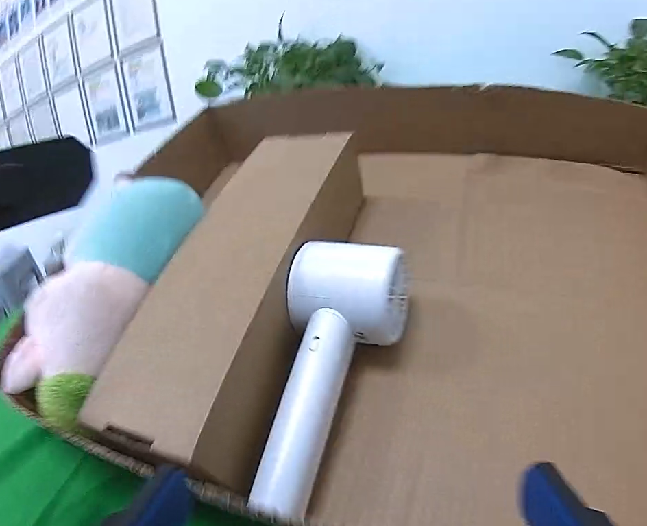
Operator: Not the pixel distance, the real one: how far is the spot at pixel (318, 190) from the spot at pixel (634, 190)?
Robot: 10.4 inches
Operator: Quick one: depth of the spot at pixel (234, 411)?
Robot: 6.7 inches
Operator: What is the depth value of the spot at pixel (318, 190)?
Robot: 9.9 inches
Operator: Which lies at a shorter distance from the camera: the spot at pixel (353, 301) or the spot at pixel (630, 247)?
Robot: the spot at pixel (353, 301)
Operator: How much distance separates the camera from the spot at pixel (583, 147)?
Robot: 12.1 inches
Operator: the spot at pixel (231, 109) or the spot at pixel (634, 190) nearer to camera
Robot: the spot at pixel (634, 190)
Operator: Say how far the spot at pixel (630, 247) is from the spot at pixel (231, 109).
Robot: 14.9 inches
